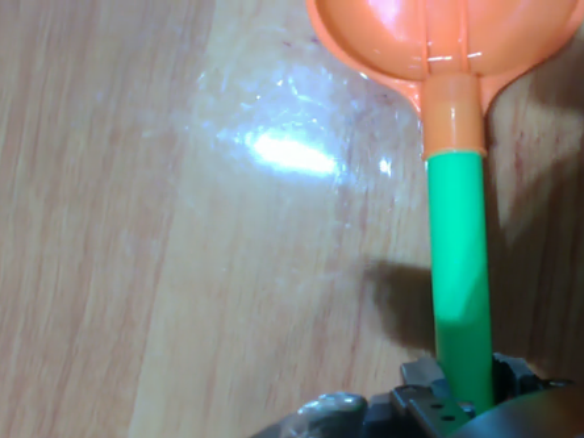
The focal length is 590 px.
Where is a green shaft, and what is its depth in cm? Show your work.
Pixel: (457, 175)
Endpoints: (433, 283), (487, 281)
Span in the image = √((487 − 433)² + (283 − 281)²) = 54 px
Actual span ≈ 1.6 cm
Depth = focal length × actual span / span in the image = 590 × 1.6 / 54 = 17.5 cm
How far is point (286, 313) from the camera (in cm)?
26.8
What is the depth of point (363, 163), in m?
0.251
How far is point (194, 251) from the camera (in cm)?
26.5
